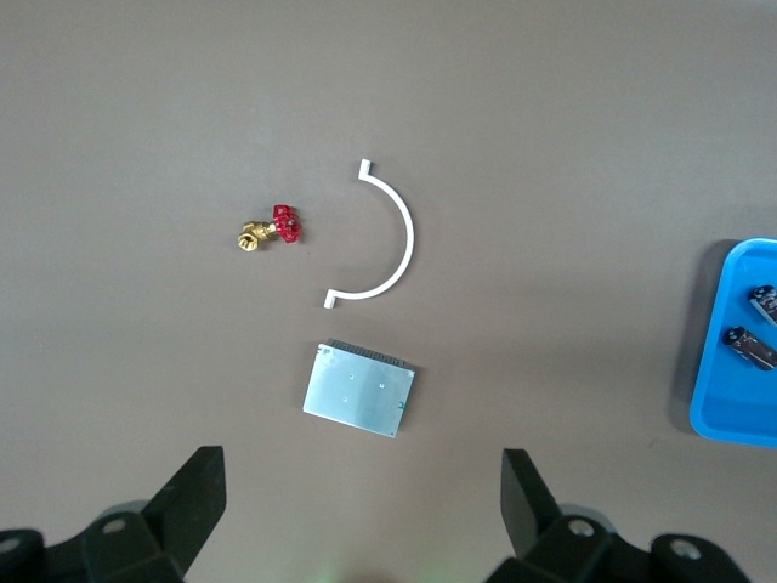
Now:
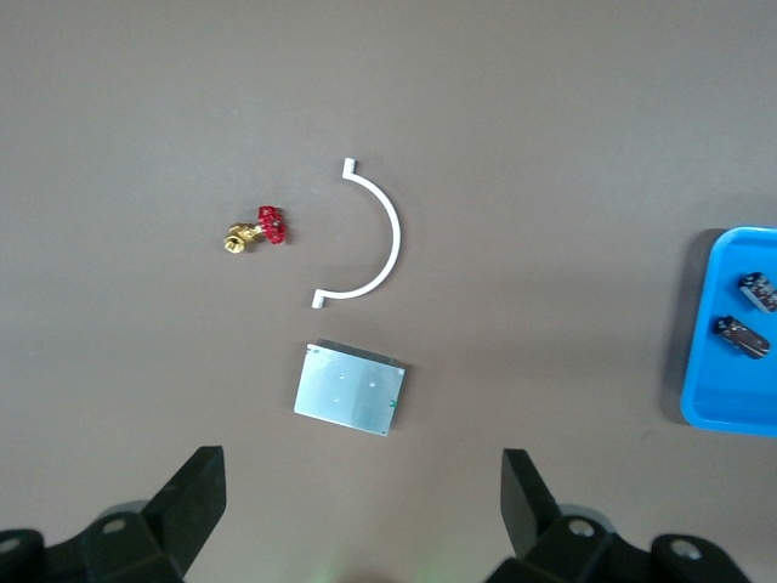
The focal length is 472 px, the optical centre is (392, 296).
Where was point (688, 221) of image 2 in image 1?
[702, 231]
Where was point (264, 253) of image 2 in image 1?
[277, 251]
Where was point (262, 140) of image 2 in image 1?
[279, 138]
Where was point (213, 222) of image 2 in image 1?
[226, 220]
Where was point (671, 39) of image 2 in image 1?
[691, 49]
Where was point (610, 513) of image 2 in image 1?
[615, 520]
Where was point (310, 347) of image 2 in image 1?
[320, 347]
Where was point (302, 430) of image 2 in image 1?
[310, 430]
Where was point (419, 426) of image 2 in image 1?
[427, 429]
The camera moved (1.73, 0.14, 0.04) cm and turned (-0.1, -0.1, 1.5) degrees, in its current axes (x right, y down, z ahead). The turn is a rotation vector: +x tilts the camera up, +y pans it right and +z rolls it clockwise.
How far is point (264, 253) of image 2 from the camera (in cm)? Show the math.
Same point in image 1: (277, 251)
Lens distortion: small
Without the rotation = (277, 251) rotated by (0.1, 0.1, -1.5) degrees = (277, 253)
Shift in x = 277 − 264 = 13 px
Pixels from centre = 277 − 392 = -115 px
Depth = (focal length × move right − pixels from centre × move ahead) ÷ shift = (472 × 1.73 − (-115) × 0.04) ÷ 13 = (816.56 − (-4.6)) ÷ 13 = 821.16 ÷ 13 = 63.2 cm
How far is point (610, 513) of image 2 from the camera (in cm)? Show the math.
Same point in image 1: (615, 520)
Lens distortion: small
Without the rotation = (615, 520) rotated by (0.1, 0.1, -1.5) degrees = (622, 513)
Shift in x = 622 − 610 = 12 px
Pixels from centre = 622 − 392 = 230 px
Depth = (focal length × move right − pixels from centre × move ahead) ÷ shift = (472 × 1.73 − 230 × 0.04) ÷ 12 = (816.56 − 9.2) ÷ 12 = 807.36 ÷ 12 = 67.3 cm
